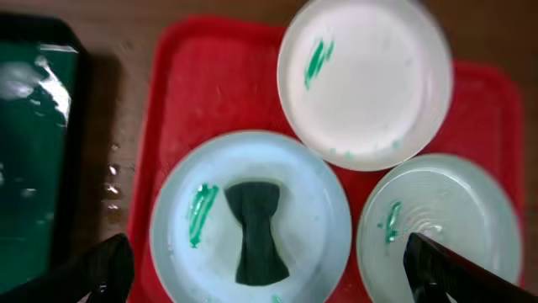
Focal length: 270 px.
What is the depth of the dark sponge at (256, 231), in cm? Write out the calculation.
Real size ≈ 8.9 cm
Edges: (251, 182), (262, 286)
Size in pixels = √((262 - 251)² + (286 - 182)²) = 105 px
Distance = focal length × real size / size in pixels = 270 × 8.9 / 105 = 22.9 cm
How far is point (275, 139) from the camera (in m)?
0.265
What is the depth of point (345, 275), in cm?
27.9
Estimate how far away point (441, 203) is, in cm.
29.9
